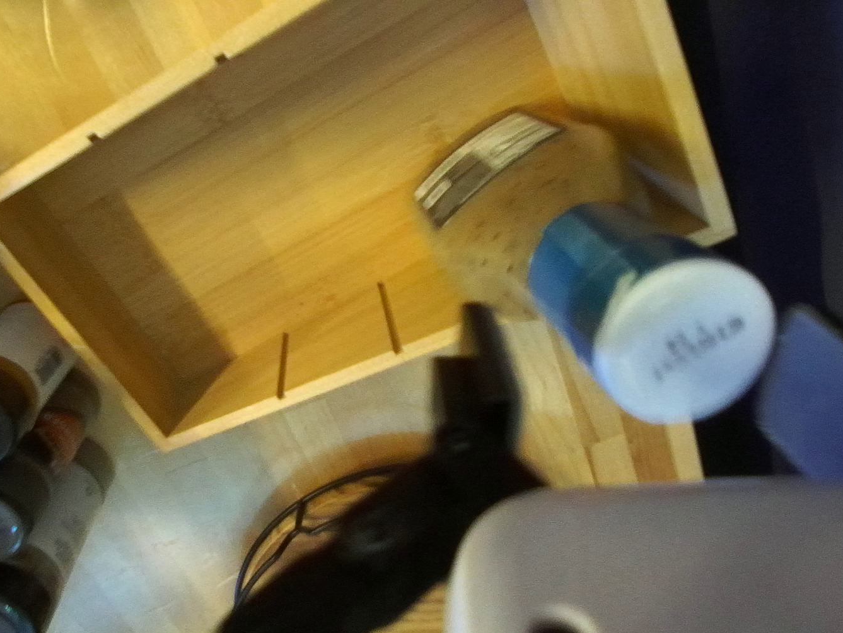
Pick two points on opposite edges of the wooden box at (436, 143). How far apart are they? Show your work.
True span ≈ 27.6 cm
Opposite edges: (32, 300), (679, 50)
Apparent span = √((679 − 32)² + (300 − 50)²) = 694 px
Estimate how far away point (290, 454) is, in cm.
41.9
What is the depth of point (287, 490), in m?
0.430
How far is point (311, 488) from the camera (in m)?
0.431
